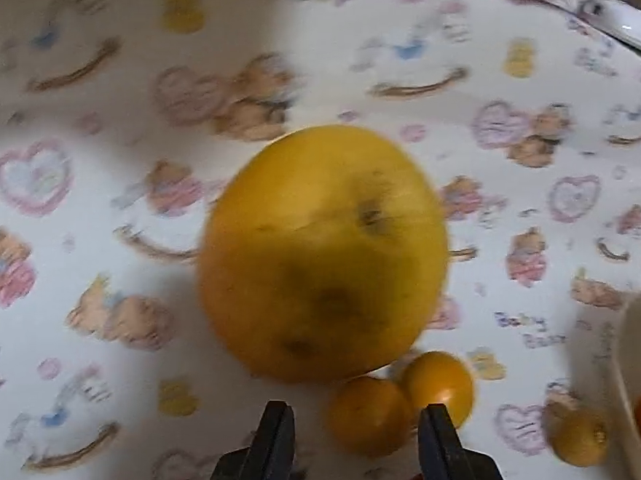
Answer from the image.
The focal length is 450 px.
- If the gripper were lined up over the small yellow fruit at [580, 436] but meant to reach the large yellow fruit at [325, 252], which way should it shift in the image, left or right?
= left
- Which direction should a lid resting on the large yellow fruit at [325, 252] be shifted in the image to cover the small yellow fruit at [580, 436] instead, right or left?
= right
